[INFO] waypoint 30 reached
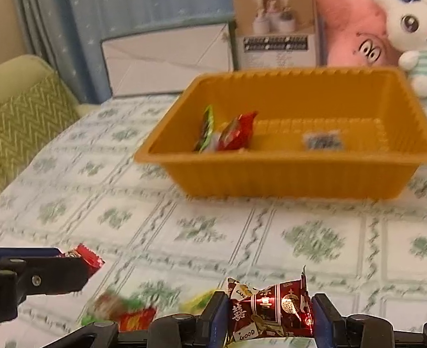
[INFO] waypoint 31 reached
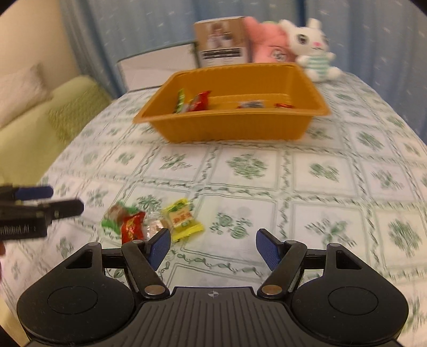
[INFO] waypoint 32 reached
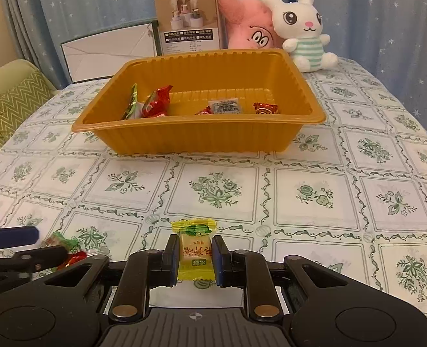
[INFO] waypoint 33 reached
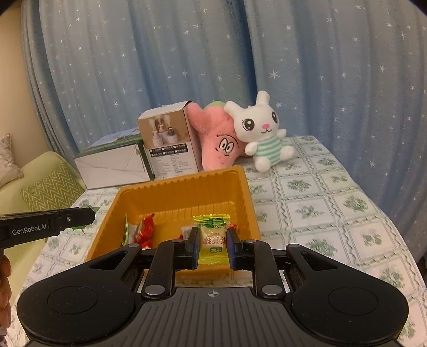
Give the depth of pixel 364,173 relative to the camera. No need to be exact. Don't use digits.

Sixty-four centimetres.

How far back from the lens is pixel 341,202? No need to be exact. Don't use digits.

Thirty-four centimetres.

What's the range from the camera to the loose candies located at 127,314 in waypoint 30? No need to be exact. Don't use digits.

Twenty-three centimetres.

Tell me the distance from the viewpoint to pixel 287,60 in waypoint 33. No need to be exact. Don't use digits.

Fifty centimetres.

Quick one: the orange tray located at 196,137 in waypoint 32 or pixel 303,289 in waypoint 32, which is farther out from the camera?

The orange tray located at 196,137 in waypoint 32.

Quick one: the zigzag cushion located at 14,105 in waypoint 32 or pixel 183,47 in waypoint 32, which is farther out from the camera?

The zigzag cushion located at 14,105 in waypoint 32.

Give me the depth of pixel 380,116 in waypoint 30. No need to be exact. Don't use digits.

Forty-two centimetres.

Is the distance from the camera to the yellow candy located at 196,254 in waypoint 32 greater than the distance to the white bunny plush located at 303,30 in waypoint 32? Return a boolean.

False

